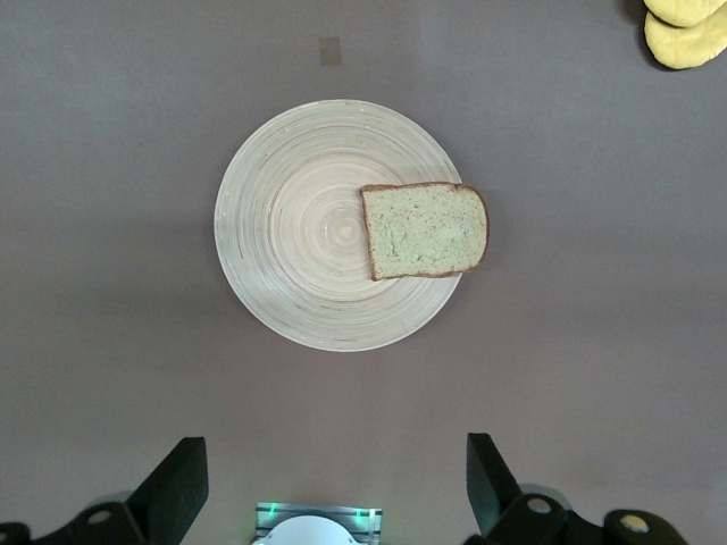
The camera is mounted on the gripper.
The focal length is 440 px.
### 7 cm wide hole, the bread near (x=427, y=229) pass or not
No.

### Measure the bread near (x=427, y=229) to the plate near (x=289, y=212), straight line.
Approximately 17.1 cm.

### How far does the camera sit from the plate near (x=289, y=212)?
Approximately 54.3 cm.

